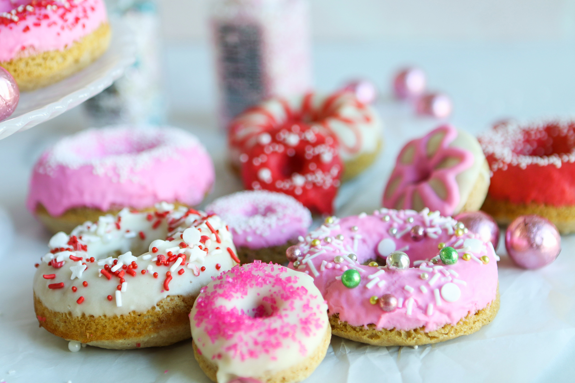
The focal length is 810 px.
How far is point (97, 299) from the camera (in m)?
0.294
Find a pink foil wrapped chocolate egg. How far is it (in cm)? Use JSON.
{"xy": [532, 242], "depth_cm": 33.2}
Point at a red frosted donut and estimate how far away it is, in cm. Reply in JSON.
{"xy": [295, 165], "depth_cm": 42.1}
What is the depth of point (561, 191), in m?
0.351
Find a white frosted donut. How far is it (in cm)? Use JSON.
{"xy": [126, 280], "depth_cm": 29.6}
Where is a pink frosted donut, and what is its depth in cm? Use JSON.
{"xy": [405, 278], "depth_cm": 29.3}
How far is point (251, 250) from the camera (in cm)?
34.9
